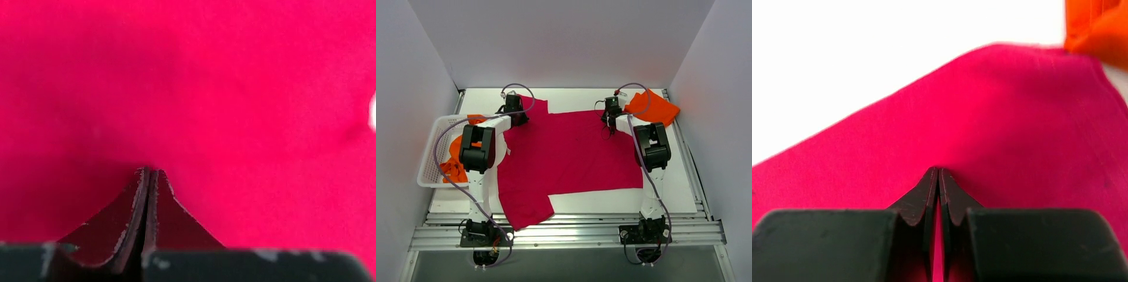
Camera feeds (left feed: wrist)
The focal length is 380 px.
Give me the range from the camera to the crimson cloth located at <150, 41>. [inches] 5.8 inches
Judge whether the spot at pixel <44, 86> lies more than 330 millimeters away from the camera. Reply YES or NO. NO
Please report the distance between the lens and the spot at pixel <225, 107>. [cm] 16.5 centimeters
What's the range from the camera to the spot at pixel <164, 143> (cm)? 15.7 centimeters
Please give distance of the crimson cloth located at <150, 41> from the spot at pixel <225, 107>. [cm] 4.3 centimeters
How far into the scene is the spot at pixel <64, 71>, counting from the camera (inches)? 5.4 inches
